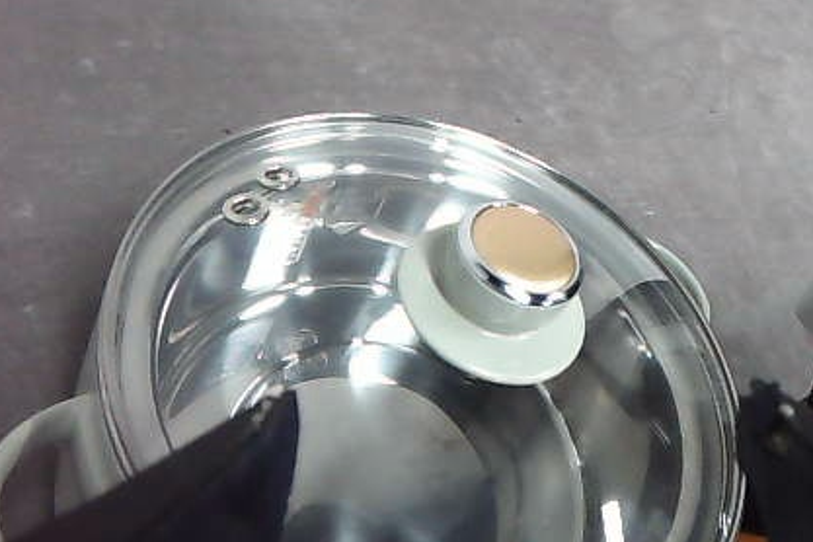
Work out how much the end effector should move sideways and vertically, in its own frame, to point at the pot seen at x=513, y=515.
left by 0.4cm and down by 18.7cm
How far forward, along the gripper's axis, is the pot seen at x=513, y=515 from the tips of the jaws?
21.5cm
